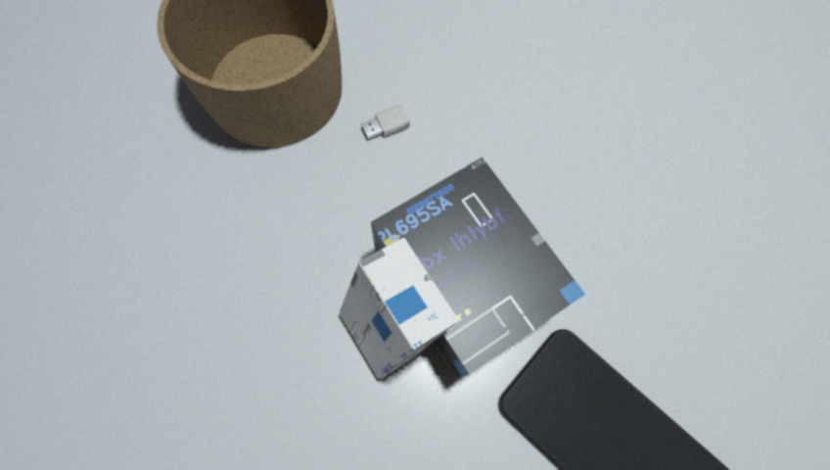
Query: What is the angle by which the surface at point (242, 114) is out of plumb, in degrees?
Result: 1°
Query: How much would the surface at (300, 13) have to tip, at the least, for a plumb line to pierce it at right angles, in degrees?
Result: 87°
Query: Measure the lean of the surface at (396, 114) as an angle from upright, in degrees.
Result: 88°
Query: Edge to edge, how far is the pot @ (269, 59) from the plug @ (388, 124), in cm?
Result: 2.4cm
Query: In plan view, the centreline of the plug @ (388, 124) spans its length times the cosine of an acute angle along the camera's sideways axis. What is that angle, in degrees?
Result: 25°
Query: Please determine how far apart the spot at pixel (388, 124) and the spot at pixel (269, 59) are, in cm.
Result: 11.0cm
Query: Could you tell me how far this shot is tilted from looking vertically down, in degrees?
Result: 18°
